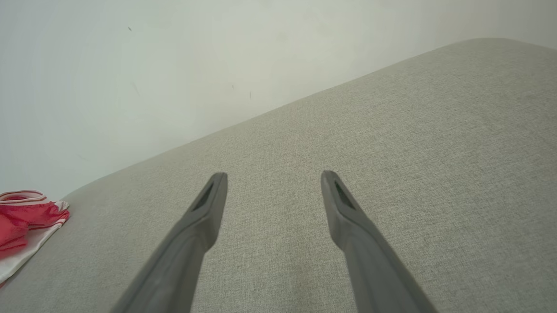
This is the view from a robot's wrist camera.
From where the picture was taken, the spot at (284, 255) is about 19 centimeters away.
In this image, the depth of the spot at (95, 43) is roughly 57 centimeters.
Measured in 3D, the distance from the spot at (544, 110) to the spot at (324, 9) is 44 centimeters.
